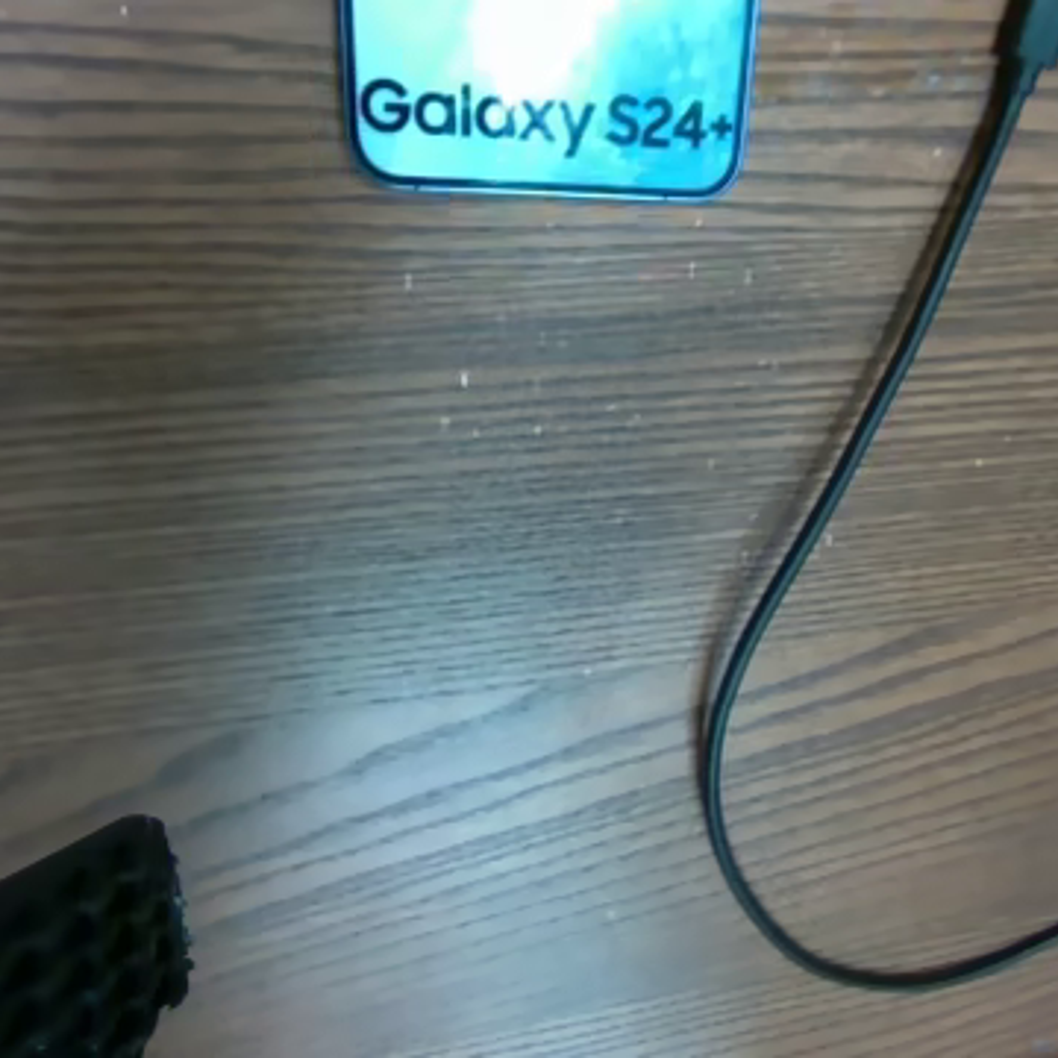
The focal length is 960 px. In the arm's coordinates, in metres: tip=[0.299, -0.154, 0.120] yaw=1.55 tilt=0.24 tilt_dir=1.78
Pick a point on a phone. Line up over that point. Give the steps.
Phone: pixel (536, 98)
Spot straight below the gripper: (502, 459)
Gap right in the image ≈ 0.009 m
Gap up in the image ≈ 0.072 m
Image right, in the arm's axes = (cos(yaw), sin(yaw)) = (cos(1.55), sin(1.55)) = (0.021, 1.000)
Image up, in the arm's axes = (-sin(yaw), cos(yaw)) = (-1.000, 0.021)
Move = gap right * image right + gap up * image up = 0.009 * (0.021, 1.000) + 0.072 * (-1.000, 0.021) = (-0.072, 0.011) m
Target = tip + move = (0.299, -0.154) + (-0.072, 0.011) = (0.227, -0.143) m
Length of the move = sqrt((-0.072)^2 + 0.011^2) = 0.073 m
Lined up already (within 0.02 m)? 0.073 >= 0.02, so no
